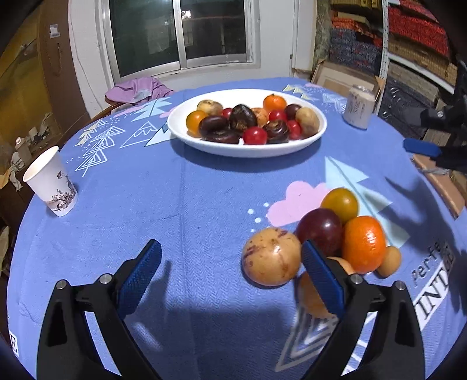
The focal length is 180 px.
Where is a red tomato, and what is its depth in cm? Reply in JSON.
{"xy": [255, 135], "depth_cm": 20.8}
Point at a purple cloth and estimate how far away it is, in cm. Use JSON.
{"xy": [141, 90], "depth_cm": 81.4}
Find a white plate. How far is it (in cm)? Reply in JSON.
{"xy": [252, 98], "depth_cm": 35.0}
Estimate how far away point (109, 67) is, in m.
0.86
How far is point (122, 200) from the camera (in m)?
0.19
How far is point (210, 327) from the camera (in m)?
0.10
